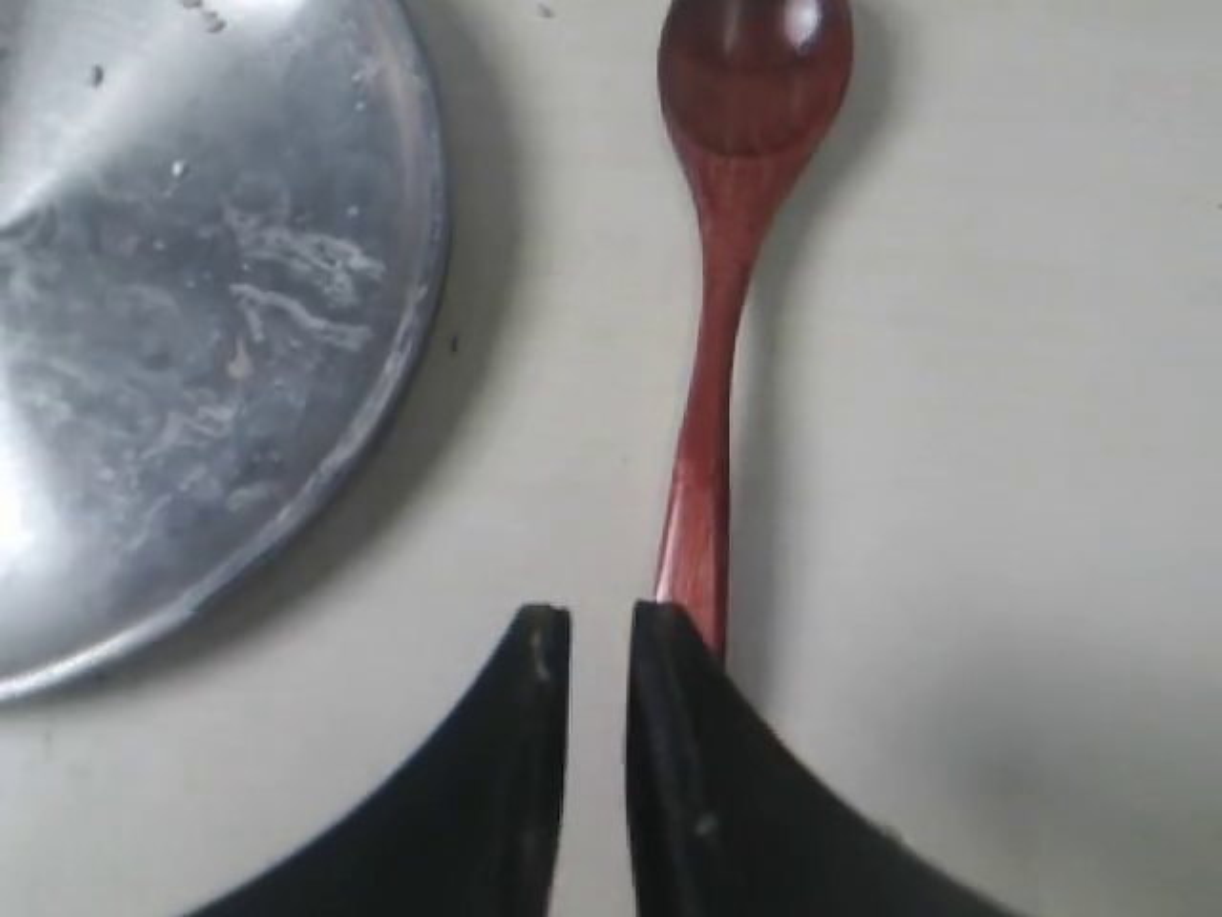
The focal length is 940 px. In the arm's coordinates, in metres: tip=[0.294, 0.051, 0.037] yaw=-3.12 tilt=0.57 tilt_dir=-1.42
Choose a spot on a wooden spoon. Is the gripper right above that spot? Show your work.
Wooden spoon: pixel (753, 71)
Spot straight below the gripper: (622, 653)
Gap right in the picture ≈ 0.026 m
Gap up in the picture ≈ 0.119 m
Picture right, in the arm's axes = (cos(yaw), sin(yaw)) = (cos(-3.12), sin(-3.12)) = (-1.000, -0.022)
Picture up, in the arm's axes = (-sin(yaw), cos(yaw)) = (0.022, -1.000)
Move = gap right * picture right + gap up * picture up = 0.026 * (-1.000, -0.022) + 0.119 * (0.022, -1.000) = (-0.023, -0.120) m
Target = tip + move = (0.294, 0.051) + (-0.023, -0.120) = (0.271, -0.069) m
Length of the move = sqrt((-0.023)^2 + (-0.120)^2) = 0.122 m
Lined up (within 0.02 m)? 0.122 >= 0.02, so no
